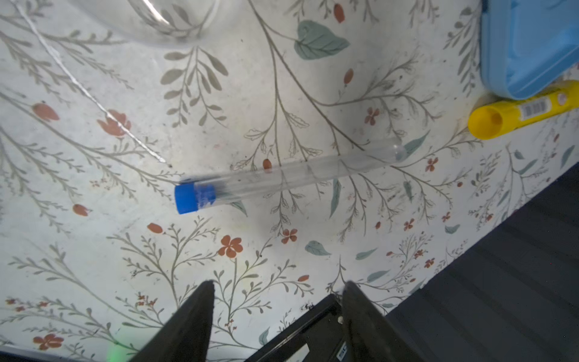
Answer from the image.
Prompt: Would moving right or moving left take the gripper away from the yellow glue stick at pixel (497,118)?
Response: Left.

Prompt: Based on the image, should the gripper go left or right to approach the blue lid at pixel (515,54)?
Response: Right.

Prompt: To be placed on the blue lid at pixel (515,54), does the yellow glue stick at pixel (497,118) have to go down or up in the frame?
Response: Up.

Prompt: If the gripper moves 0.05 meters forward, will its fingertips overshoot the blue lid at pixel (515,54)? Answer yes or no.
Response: No.

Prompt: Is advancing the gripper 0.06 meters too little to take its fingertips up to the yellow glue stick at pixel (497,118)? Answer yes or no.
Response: Yes.

